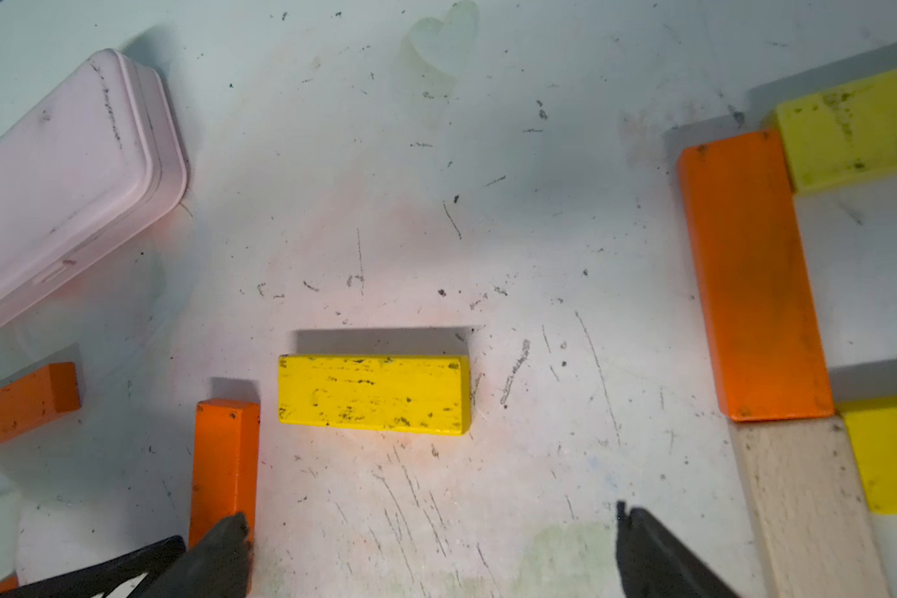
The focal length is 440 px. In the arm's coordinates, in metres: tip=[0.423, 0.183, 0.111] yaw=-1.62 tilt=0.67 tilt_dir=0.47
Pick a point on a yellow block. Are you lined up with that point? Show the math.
Yellow block: at (373, 393)
Going straight down, the gripper lands at: (509, 433)
Gap right in the picture: about -0.057 m
Gap up in the picture: about 0.014 m
Picture right, in the arm's axes = (cos(yaw), sin(yaw)) = (cos(-1.62), sin(-1.62)) = (-0.049, -0.999)
Picture up, in the arm's axes = (-sin(yaw), cos(yaw)) = (0.999, -0.049)
Move = gap right * picture right + gap up * picture up = -0.057 * (-0.049, -0.999) + 0.014 * (0.999, -0.049) = (0.017, 0.056) m
New position = tip + move = (0.423, 0.183) + (0.017, 0.056) = (0.440, 0.239) m
Length of the move = sqrt(0.017^2 + 0.056^2) = 0.059 m
Lined up (within 0.02 m)? 0.059 >= 0.02, so no
